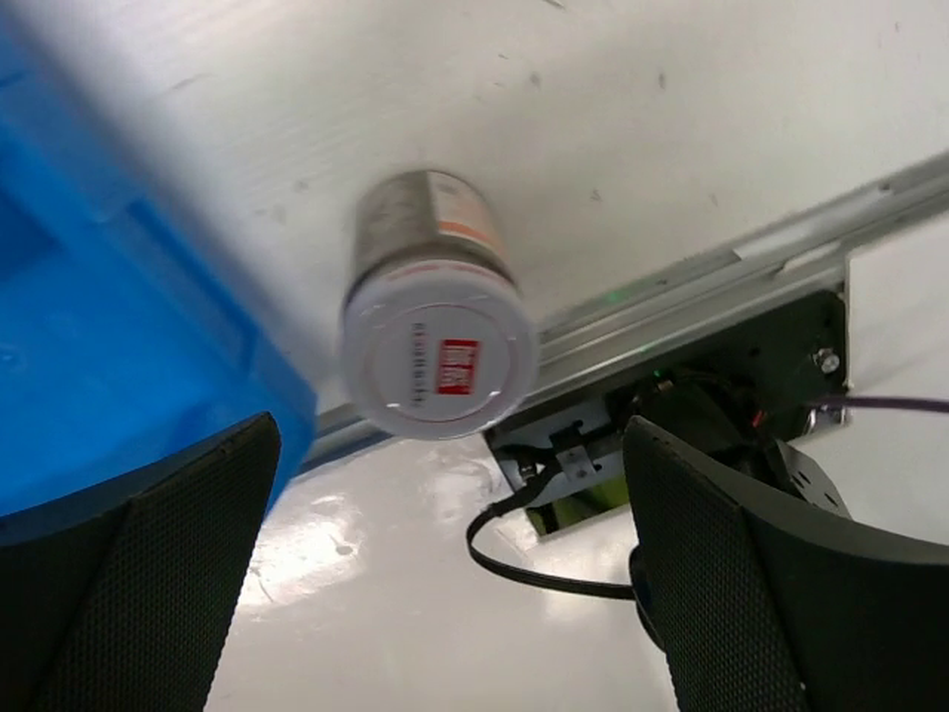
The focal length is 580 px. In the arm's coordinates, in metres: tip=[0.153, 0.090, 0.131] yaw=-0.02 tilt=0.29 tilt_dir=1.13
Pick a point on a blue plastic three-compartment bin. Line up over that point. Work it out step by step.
Blue plastic three-compartment bin: at (134, 356)
Going straight down, the gripper lands at: (442, 364)
Error right in the image: about -0.135 m
Error up in the image: about -0.050 m
Image right, in the arm's axes = (cos(yaw), sin(yaw)) = (cos(-0.02), sin(-0.02)) = (1.000, -0.020)
Image up, in the arm's axes = (-sin(yaw), cos(yaw)) = (0.020, 1.000)
Move = error right * image right + error up * image up = -0.135 * (1.000, -0.020) + (-0.050) * (0.020, 1.000) = (-0.136, -0.047) m
Target = tip + move = (0.153, 0.090) + (-0.136, -0.047) = (0.017, 0.043) m
Distance to move = sqrt((-0.136)^2 + (-0.047)^2) = 0.144 m
Lined up to begin with (within 0.02 m)? 0.144 >= 0.02, so no
